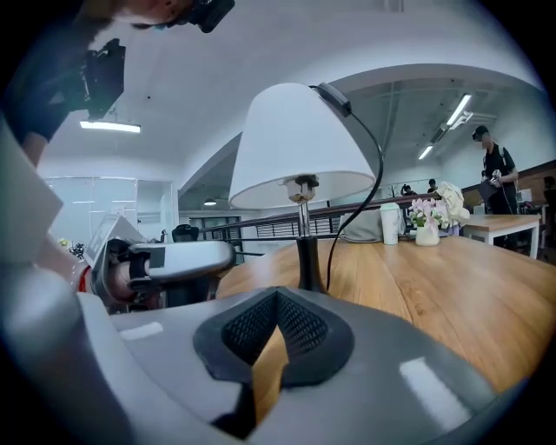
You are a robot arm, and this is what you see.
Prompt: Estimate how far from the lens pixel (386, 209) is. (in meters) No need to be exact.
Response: 0.51 meters

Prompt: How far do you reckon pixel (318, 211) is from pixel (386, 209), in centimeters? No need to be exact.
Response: 55 centimeters

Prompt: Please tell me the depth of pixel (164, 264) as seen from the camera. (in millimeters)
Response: 92 millimeters

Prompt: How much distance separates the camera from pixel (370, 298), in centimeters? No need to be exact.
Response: 21 centimeters

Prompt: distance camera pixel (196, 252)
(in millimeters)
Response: 109 millimeters

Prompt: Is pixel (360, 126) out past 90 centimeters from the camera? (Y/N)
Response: Y

